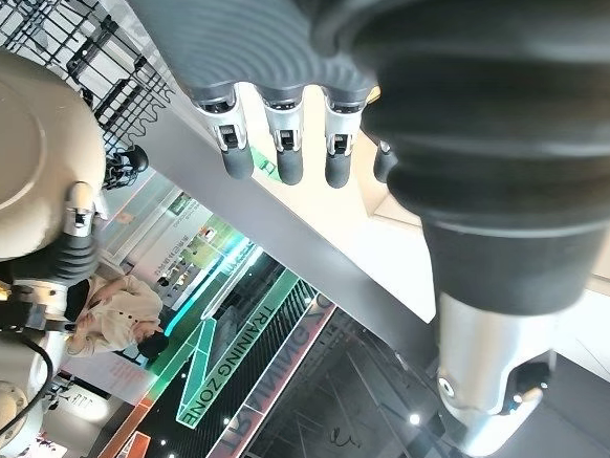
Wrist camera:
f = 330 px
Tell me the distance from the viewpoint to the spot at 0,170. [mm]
About 262 millimeters
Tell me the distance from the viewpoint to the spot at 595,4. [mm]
About 42 millimeters
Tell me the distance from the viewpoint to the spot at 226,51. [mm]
About 82 millimeters
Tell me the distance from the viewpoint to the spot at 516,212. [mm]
About 60 millimeters
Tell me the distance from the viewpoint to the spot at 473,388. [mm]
About 106 millimeters
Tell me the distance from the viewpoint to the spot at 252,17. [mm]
About 70 millimeters
